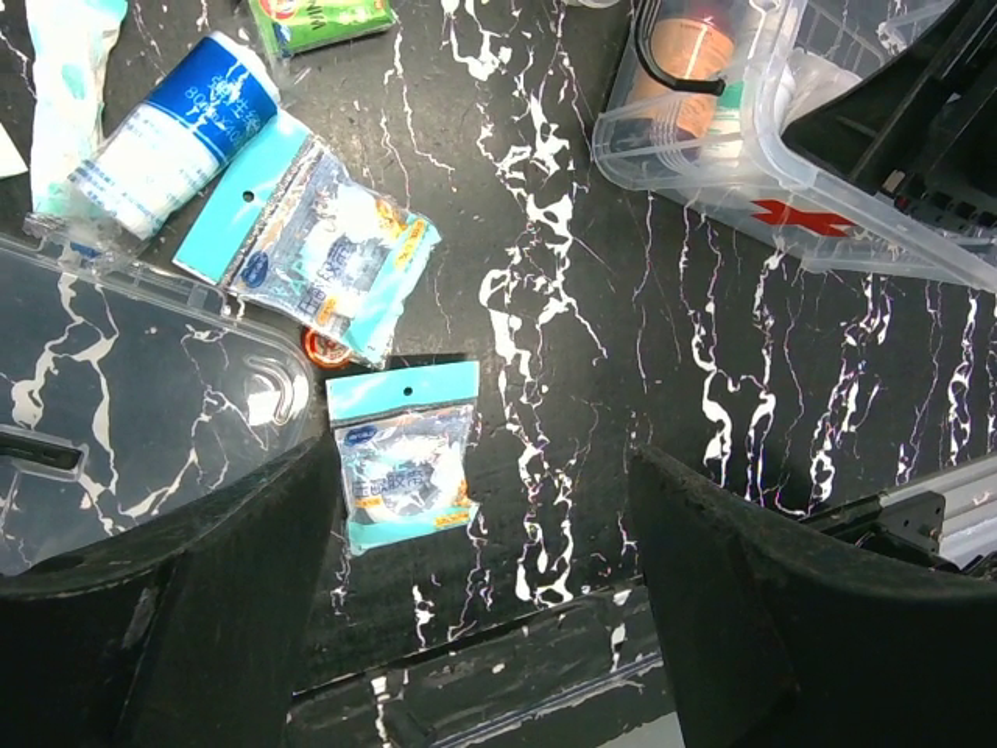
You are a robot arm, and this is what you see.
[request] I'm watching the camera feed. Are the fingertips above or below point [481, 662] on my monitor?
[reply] In the shot, the fingertips are above point [481, 662].
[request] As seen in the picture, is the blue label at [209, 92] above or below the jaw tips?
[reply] In the picture, the blue label at [209, 92] is above the jaw tips.
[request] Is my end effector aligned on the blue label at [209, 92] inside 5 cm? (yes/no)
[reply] no
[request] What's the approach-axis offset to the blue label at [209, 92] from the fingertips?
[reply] The blue label at [209, 92] lies ahead of the gripper tips, along the gripper axis, by 14.3 cm.
